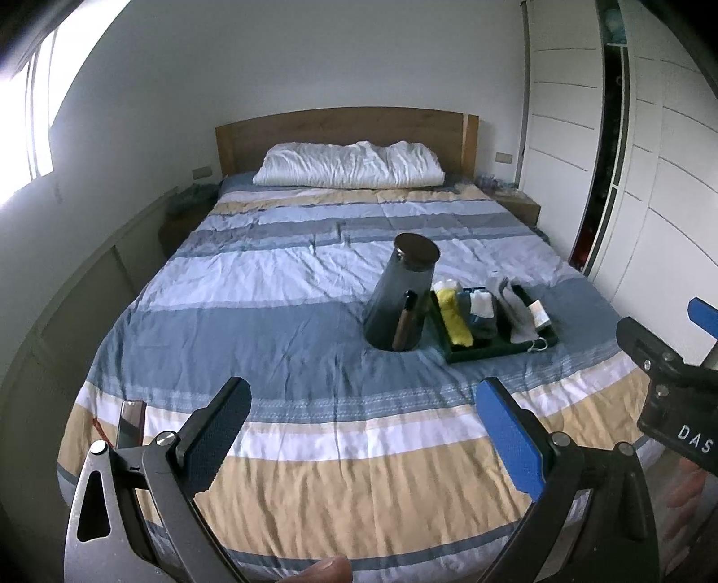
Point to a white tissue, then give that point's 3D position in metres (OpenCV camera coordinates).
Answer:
[483,310], at (0.270, 0.016, 0.587)

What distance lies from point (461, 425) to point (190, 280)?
0.905m

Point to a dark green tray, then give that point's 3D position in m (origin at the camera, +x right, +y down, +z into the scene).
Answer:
[489,350], at (0.281, 0.105, 0.566)

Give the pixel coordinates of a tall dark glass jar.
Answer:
(402,296)

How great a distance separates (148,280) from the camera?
4.692ft

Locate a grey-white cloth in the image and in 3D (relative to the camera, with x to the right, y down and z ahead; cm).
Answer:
(516,310), at (38.6, 1.7, 62.3)

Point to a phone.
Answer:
(130, 424)

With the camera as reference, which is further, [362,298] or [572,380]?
[362,298]

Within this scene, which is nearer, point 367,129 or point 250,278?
point 250,278

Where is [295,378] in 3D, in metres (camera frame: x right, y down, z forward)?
(-0.137, 0.152, 0.536)

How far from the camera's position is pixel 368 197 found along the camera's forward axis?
140.9cm

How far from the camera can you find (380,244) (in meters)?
0.979

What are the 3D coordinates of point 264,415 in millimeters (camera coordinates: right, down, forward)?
(-186, 211, 467)

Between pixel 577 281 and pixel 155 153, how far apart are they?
2.627m

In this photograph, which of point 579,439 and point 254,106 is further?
point 254,106

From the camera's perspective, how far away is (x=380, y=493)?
1.196 feet

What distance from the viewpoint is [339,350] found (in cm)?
59.4

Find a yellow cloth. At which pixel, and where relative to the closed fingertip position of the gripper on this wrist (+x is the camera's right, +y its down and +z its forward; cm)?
[456,321], offset (21.8, 0.8, 49.7)

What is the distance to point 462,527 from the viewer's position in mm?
307

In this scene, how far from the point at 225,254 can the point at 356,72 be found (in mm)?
1523

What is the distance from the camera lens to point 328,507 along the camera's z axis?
1.134ft

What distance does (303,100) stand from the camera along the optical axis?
4.839 ft

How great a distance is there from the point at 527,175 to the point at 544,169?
0.227 m
